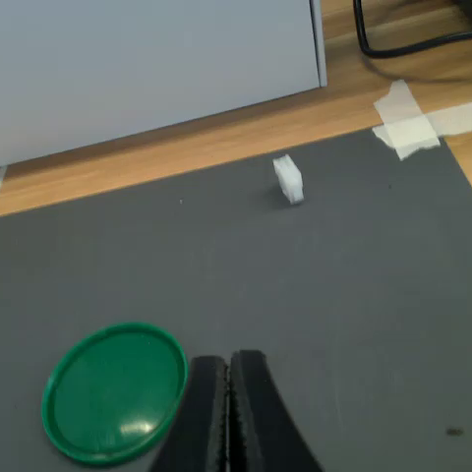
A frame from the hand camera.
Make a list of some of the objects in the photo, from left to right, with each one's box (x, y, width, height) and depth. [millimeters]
- green plate: [41, 324, 147, 142], 349 mm
- white block: [273, 154, 31, 51], 414 mm
- gray panel: [310, 0, 17, 87], 481 mm

